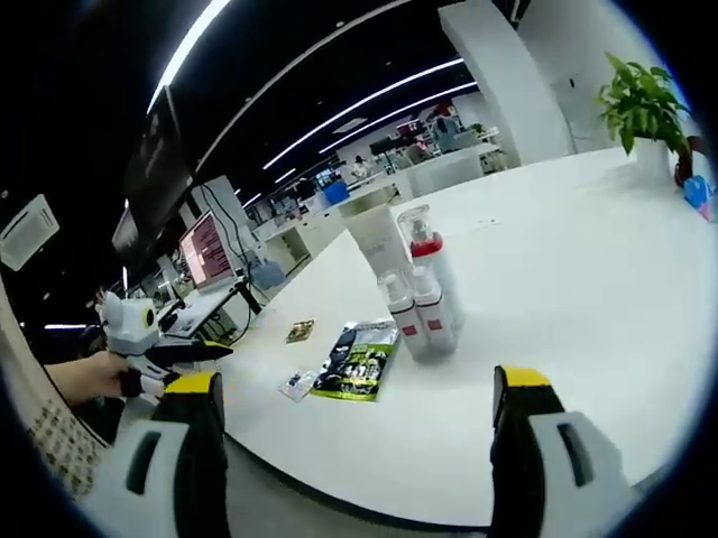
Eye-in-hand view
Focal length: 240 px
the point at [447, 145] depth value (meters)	3.4
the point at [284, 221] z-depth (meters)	4.1
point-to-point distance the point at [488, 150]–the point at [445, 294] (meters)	2.4
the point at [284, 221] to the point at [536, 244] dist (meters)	4.2
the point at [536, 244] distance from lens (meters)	0.3
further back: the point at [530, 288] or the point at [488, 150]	point at [488, 150]
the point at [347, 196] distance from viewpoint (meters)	3.2
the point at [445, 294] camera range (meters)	0.3
